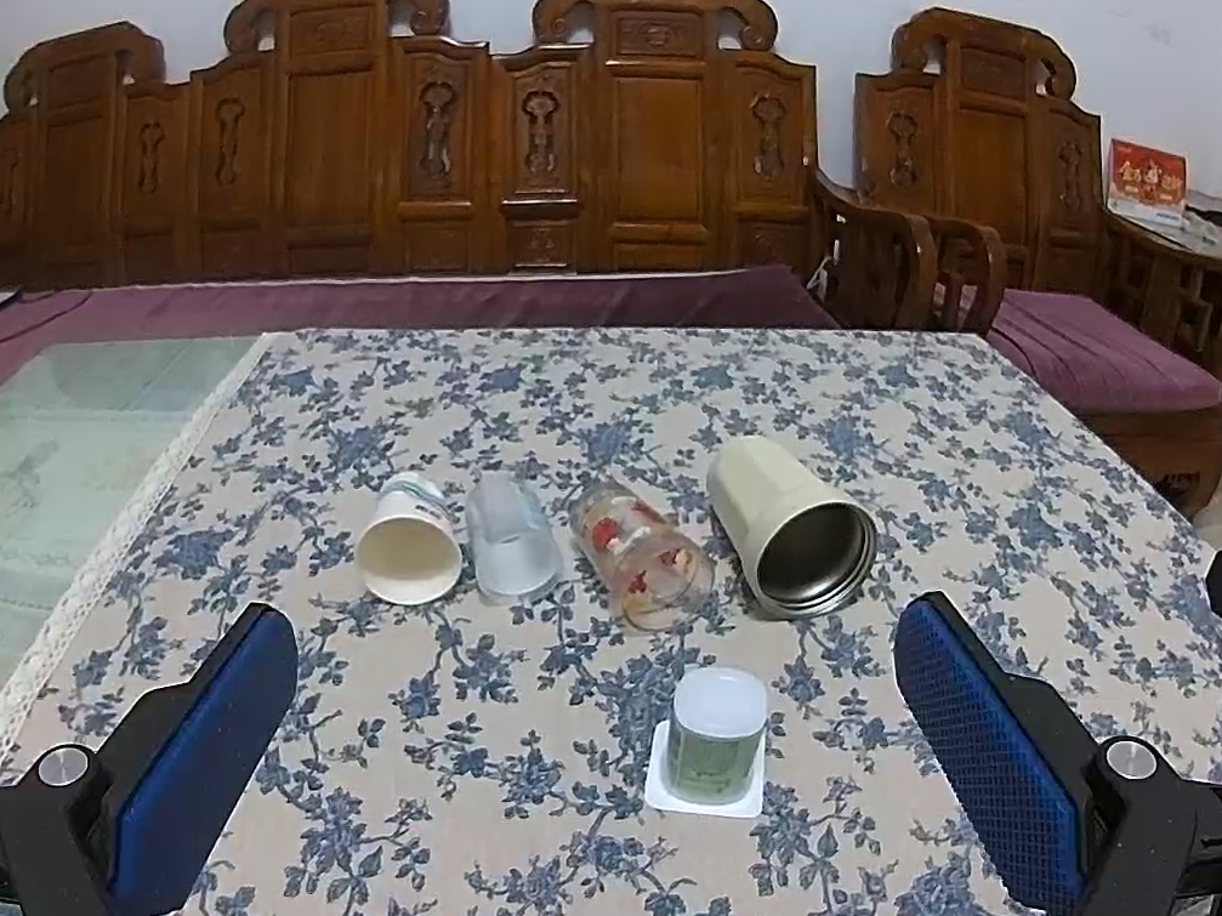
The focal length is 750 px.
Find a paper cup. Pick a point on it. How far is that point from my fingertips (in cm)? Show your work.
Where the fingertips would meet: pixel (596, 589), depth: about 13.1 cm
Paper cup: pixel (407, 547), depth: about 47.0 cm
Forward = object depth - fingertip depth = 47.0 - 13.1 = 33.9 cm
Right of the fingertips: about -12.4 cm
Down from the fingertips: about 6.5 cm
Total distance = sqrt(forward^2 + right^2 + down^2) = sqrt(33.9^2 + (-12.4)^2 + 6.5^2) = 36.7 cm
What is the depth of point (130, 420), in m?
0.690
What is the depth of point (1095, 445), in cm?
68.2
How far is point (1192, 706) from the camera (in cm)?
35.8
